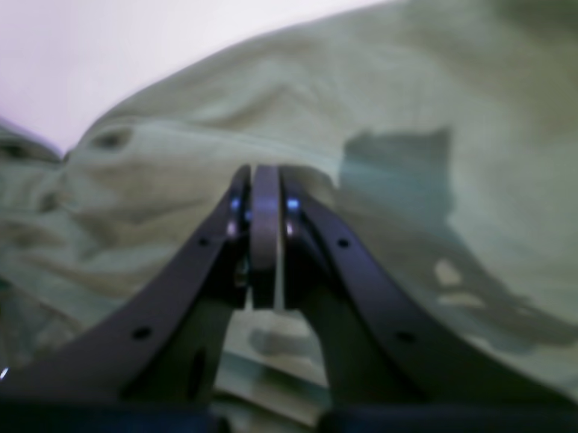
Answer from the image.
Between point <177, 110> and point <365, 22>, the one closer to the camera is point <365, 22>.
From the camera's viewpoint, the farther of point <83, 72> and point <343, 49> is point <83, 72>.
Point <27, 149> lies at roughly 22.8 centimeters from the camera.
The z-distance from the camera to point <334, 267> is 7.6 centimeters.
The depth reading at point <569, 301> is 14.6 centimeters.
